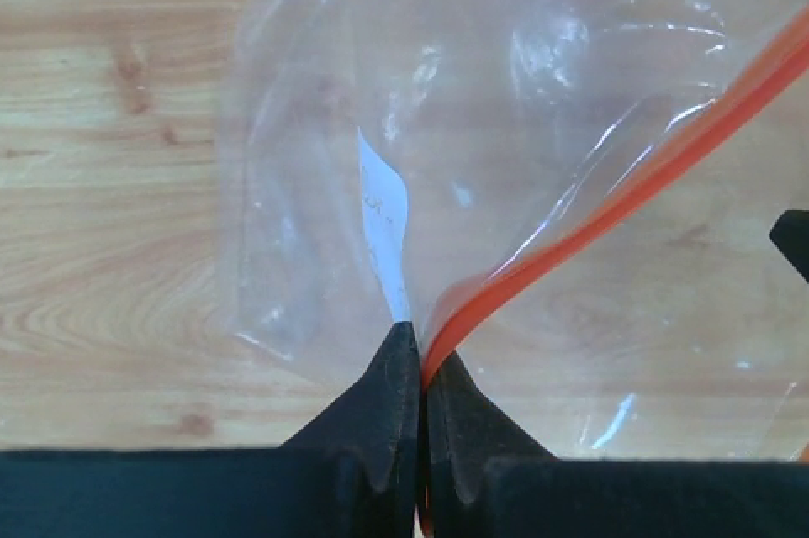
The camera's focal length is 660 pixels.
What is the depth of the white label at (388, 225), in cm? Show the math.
True size ≈ 2.1 cm
Opposite edges: (362, 227), (406, 225)
Size in the image = √((406 − 362)² + (227 − 225)²) = 44 px
Depth = focal length × true size / size in the image = 660 × 2.1 / 44 = 31.5 cm
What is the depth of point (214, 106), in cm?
31.4
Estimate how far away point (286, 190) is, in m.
0.318
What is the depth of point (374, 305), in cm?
32.2
